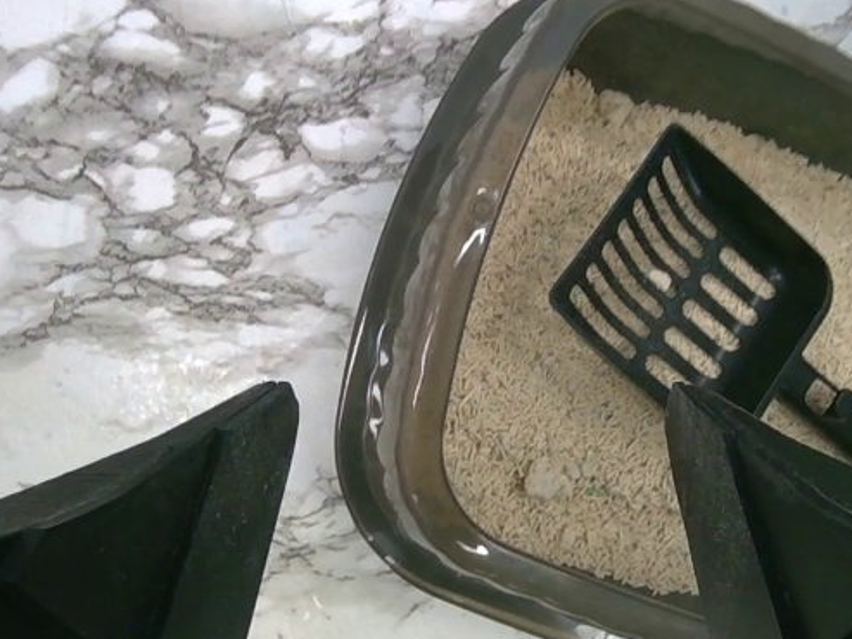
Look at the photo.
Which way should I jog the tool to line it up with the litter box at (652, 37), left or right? Right, that's it.
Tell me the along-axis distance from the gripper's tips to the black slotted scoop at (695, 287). The black slotted scoop at (695, 287): 13.3 cm.
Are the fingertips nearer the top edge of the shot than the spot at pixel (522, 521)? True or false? True.
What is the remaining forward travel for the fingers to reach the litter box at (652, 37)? 16.8 cm from the fingertips.
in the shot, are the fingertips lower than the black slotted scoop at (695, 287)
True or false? True.
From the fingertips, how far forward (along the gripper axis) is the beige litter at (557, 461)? 6.5 cm more.
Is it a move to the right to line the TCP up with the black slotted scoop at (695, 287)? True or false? True.
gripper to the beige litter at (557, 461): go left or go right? Right.
